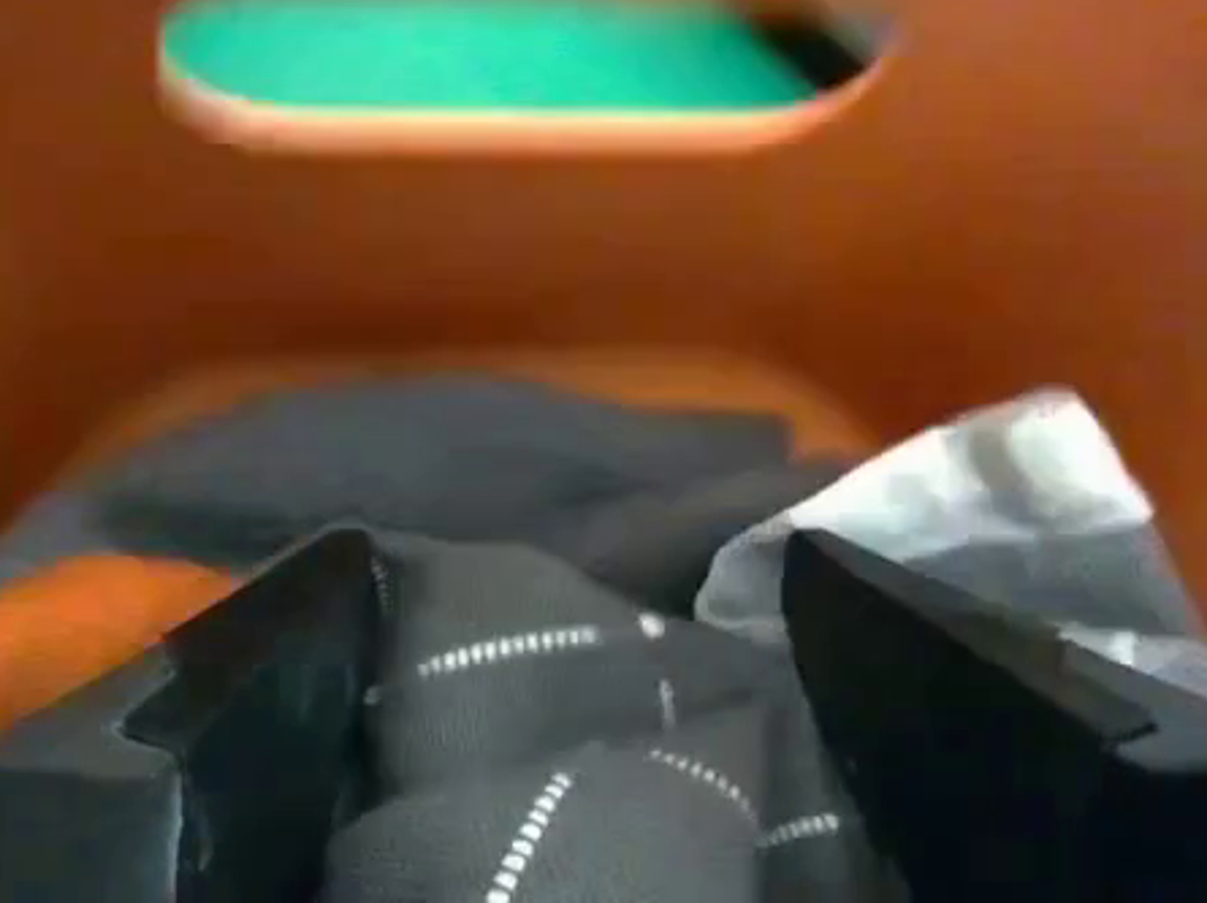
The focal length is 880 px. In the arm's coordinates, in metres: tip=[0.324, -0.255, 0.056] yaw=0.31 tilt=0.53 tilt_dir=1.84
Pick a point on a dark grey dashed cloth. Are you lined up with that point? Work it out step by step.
Dark grey dashed cloth: pixel (543, 714)
Going straight down, the gripper lands at: (586, 568)
Error right in the image ≈ -0.007 m
Error up in the image ≈ -0.015 m
Image right, in the arm's axes = (cos(yaw), sin(yaw)) = (cos(0.31), sin(0.31)) = (0.952, 0.305)
Image up, in the arm's axes = (-sin(yaw), cos(yaw)) = (-0.305, 0.952)
Move = error right · image right + error up · image up = -0.007 · (0.952, 0.305) + (-0.015) · (-0.305, 0.952) = (-0.002, -0.016) m
Target = tip + move = (0.324, -0.255) + (-0.002, -0.016) = (0.322, -0.271) m
Distance to move = √((-0.002)² + (-0.016)²) = 0.016 m
Lined up (within 0.02 m)? 0.016 < 0.02, so yes
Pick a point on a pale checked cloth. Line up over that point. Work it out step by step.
Pale checked cloth: pixel (977, 508)
Going straight down, the gripper lands at: (586, 568)
Error right in the image ≈ 0.046 m
Error up in the image ≈ 0.007 m
Image right, in the arm's axes = (cos(yaw), sin(yaw)) = (cos(0.31), sin(0.31)) = (0.952, 0.305)
Image up, in the arm's axes = (-sin(yaw), cos(yaw)) = (-0.305, 0.952)
Move = error right · image right + error up · image up = 0.046 · (0.952, 0.305) + 0.007 · (-0.305, 0.952) = (0.042, 0.021) m
Target = tip + move = (0.324, -0.255) + (0.042, 0.021) = (0.366, -0.234) m
Distance to move = √(0.042² + 0.021²) = 0.047 m
Lined up before the move (within 0.02 m)? 0.047 ≥ 0.02, so no
